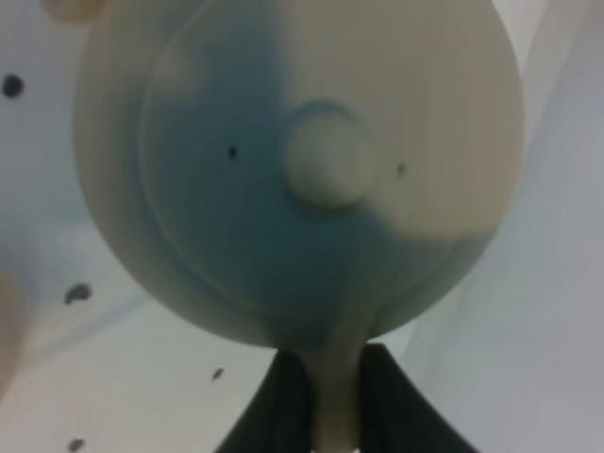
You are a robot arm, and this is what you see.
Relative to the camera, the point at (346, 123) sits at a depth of 6 in.
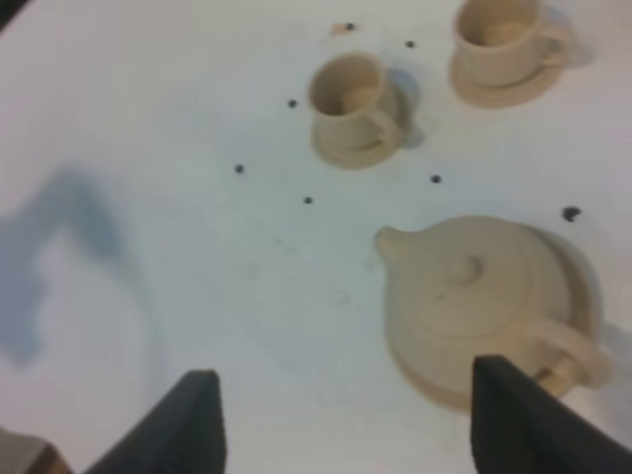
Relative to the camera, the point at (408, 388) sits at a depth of 13 in.
